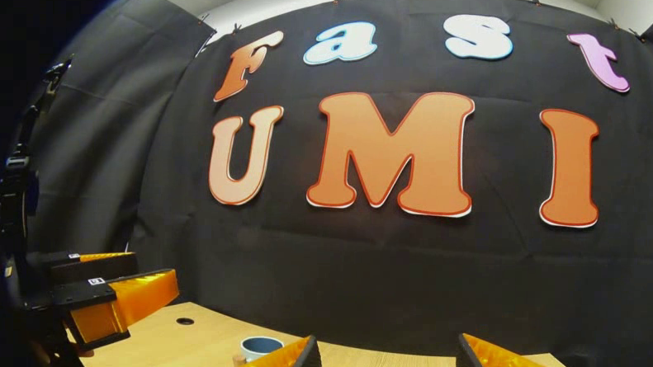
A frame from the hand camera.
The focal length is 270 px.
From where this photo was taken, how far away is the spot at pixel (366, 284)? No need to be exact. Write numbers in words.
fifty-two centimetres

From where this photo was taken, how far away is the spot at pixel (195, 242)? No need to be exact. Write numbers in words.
seventy-six centimetres

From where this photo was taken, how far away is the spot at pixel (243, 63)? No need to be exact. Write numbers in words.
eighty-three centimetres

